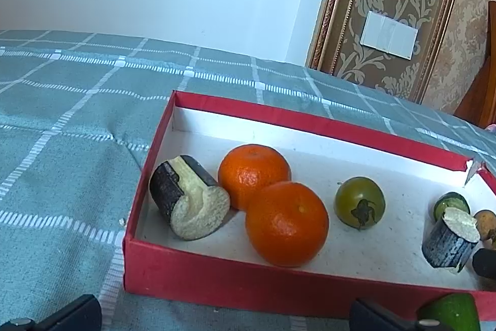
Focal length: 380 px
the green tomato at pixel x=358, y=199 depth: 22.6 centimetres
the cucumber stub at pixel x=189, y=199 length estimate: 4.7 centimetres
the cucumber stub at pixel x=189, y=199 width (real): 3.3 centimetres
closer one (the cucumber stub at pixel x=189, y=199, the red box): the cucumber stub
